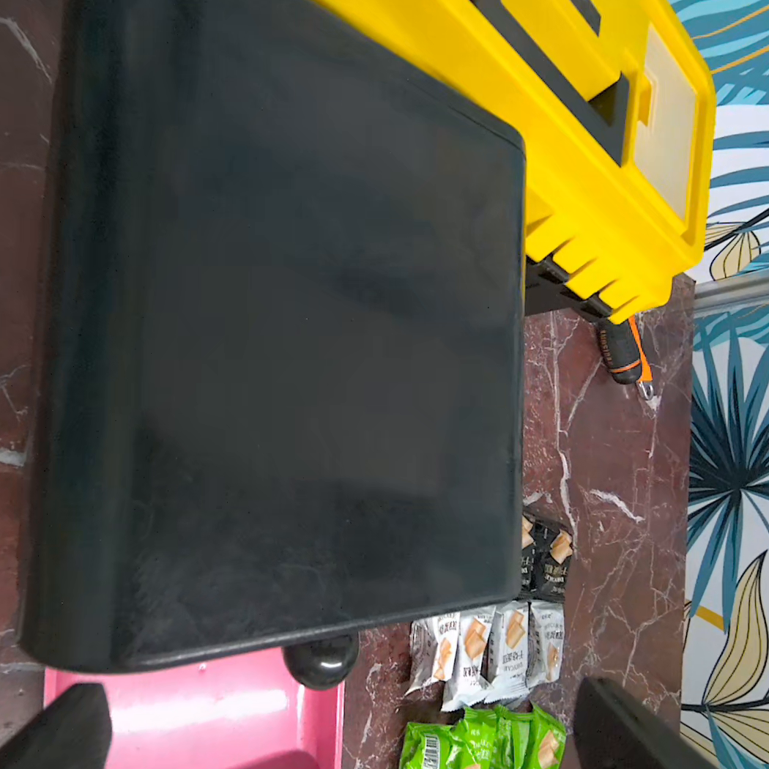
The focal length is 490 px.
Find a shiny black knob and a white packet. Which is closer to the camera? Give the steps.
Shiny black knob: pixel (320, 663), depth ≈ 18.3 cm
White packet: pixel (466, 688), depth ≈ 41.9 cm
Comparison: 18.3 < 41.9
Closer: shiny black knob
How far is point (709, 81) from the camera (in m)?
0.346
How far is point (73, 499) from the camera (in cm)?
12.8
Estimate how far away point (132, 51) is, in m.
0.139
